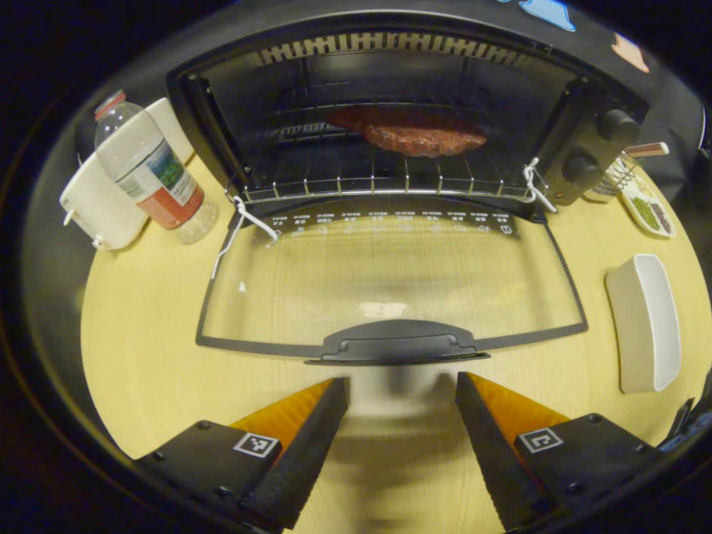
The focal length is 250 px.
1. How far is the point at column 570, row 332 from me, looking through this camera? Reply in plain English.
The z-distance from the camera to the point at column 570, row 332 is 14.2cm.
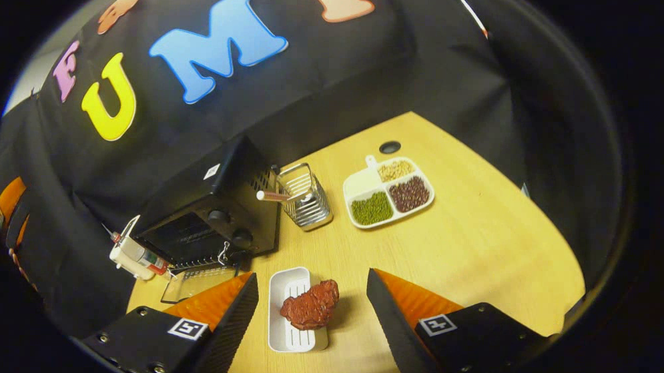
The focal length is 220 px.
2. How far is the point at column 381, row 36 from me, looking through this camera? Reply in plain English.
The z-distance from the camera to the point at column 381, row 36 is 43.8cm.
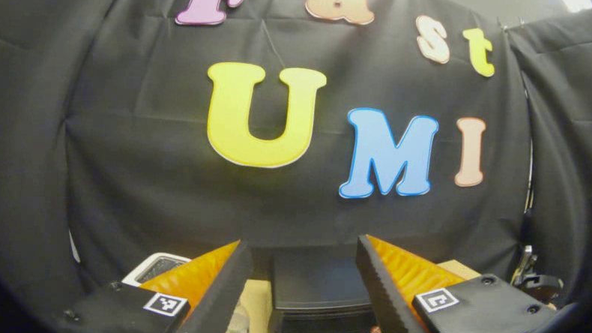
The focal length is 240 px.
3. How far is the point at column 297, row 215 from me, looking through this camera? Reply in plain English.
The z-distance from the camera to the point at column 297, row 215 is 73.7cm.
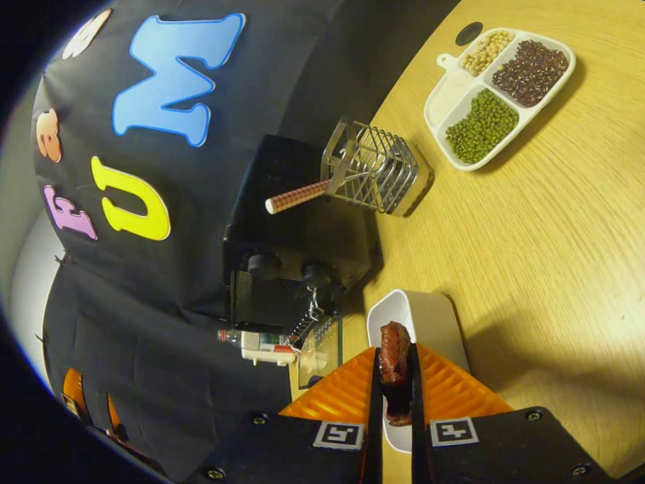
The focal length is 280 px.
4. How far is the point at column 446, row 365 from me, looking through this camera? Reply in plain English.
The z-distance from the camera to the point at column 446, row 365 is 10.0cm.
